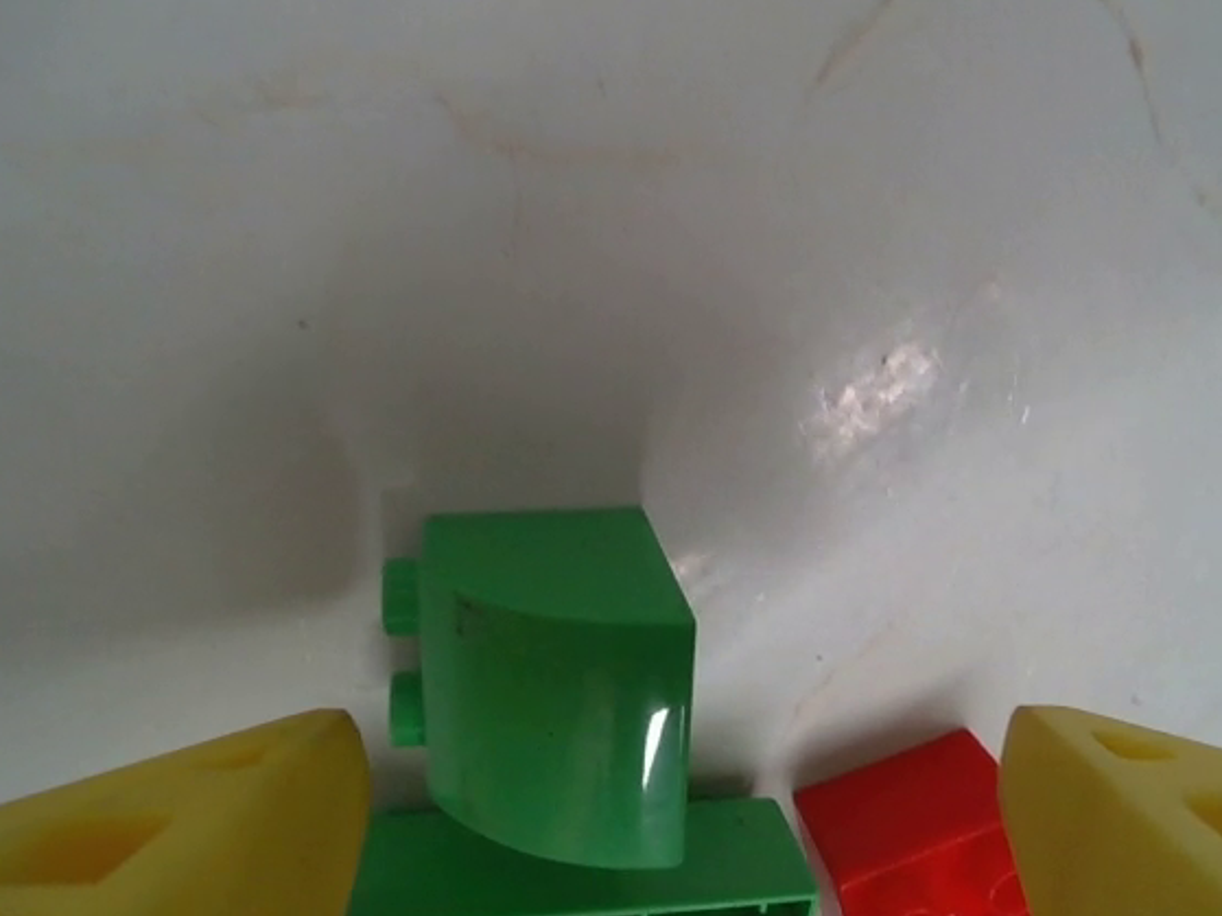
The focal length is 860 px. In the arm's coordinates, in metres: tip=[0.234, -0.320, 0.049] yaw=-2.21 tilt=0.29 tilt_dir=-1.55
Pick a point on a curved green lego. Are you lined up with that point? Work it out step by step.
Curved green lego: at (558, 687)
Spot straight below the gripper: (682, 753)
Gap right in the image ~ -0.013 m
Gap up in the image ~ 0.009 m
Image right, in the arm's axes = (cos(yaw), sin(yaw)) = (cos(-2.21), sin(-2.21)) = (-0.597, -0.803)
Image up, in the arm's axes = (-sin(yaw), cos(yaw)) = (0.803, -0.597)
Move = gap right * image right + gap up * image up = -0.013 * (-0.597, -0.803) + 0.009 * (0.803, -0.597) = (0.015, 0.005) m
New position = tip + move = (0.234, -0.320) + (0.015, 0.005) = (0.249, -0.315) m
Length of the move = sqrt(0.015**2 + 0.005**2) = 0.016 m
Lined up (within 0.02 m)? 0.016 < 0.02, so yes
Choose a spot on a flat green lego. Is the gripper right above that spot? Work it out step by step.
Flat green lego: at (580, 895)
Spot straight below the gripper: (682, 753)
Gap right in the image ~ -0.011 m
Gap up in the image ~ -0.026 m
Image right, in the arm's axes = (cos(yaw), sin(yaw)) = (cos(-2.21), sin(-2.21)) = (-0.597, -0.803)
Image up, in the arm's axes = (-sin(yaw), cos(yaw)) = (0.803, -0.597)
Move = gap right * image right + gap up * image up = -0.011 * (-0.597, -0.803) + (-0.026) * (0.803, -0.597) = (-0.014, 0.024) m
New position = tip + move = (0.234, -0.320) + (-0.014, 0.024) = (0.220, -0.296) m
Length of the move = sqrt((-0.014)**2 + 0.024**2) = 0.028 m
Lined up (within 0.02 m)? 0.028 >= 0.02, so no
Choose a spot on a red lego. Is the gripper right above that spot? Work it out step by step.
Red lego: at (923, 851)
Spot straight below the gripper: (682, 753)
Gap right in the image ~ 0.037 m
Gap up in the image ~ -0.032 m
Image right, in the arm's axes = (cos(yaw), sin(yaw)) = (cos(-2.21), sin(-2.21)) = (-0.597, -0.803)
Image up, in the arm's axes = (-sin(yaw), cos(yaw)) = (0.803, -0.597)
Move = gap right * image right + gap up * image up = 0.037 * (-0.597, -0.803) + (-0.032) * (0.803, -0.597) = (-0.048, -0.011) m
New position = tip + move = (0.234, -0.320) + (-0.048, -0.011) = (0.186, -0.331) m
Length of the move = sqrt((-0.048)**2 + (-0.011)**2) = 0.049 m
Lined up (within 0.02 m)? 0.049 >= 0.02, so no
